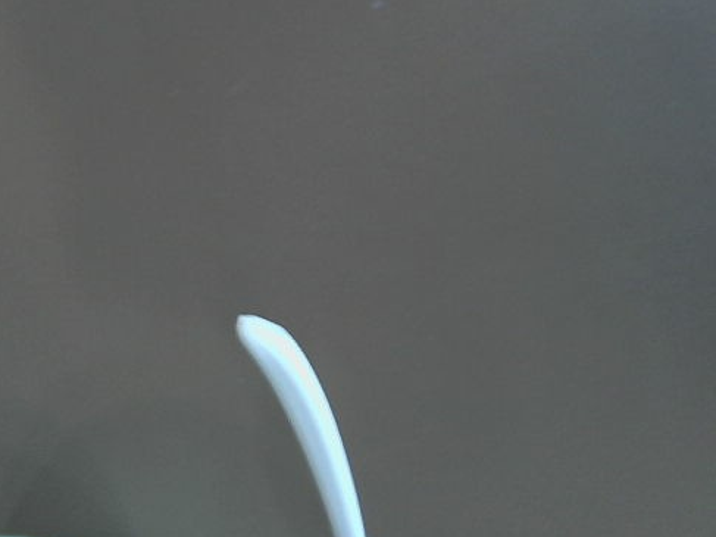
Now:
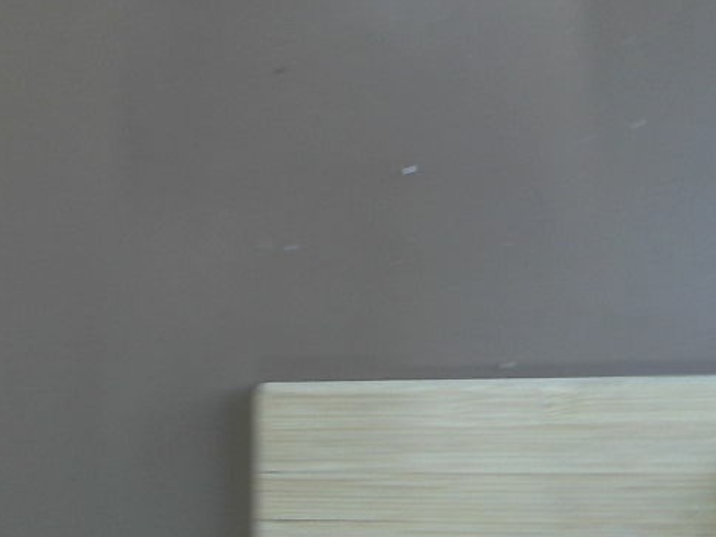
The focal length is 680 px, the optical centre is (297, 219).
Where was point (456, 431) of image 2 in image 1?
out of view
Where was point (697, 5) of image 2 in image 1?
out of view
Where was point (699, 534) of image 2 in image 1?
out of view
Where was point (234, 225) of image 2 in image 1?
out of view
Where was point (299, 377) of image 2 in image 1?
out of view
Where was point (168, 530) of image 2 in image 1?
out of view
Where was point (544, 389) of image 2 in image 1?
out of view
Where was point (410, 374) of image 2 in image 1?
out of view
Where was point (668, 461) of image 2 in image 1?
out of view
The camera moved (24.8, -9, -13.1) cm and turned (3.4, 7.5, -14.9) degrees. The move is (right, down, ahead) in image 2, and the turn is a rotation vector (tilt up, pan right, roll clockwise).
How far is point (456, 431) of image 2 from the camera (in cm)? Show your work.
In image 1: out of view, so can't triangulate
Estimated depth ≈ 32.3 cm
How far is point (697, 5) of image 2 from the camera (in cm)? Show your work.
In image 1: out of view, so can't triangulate
Estimated depth ≈ 33.7 cm
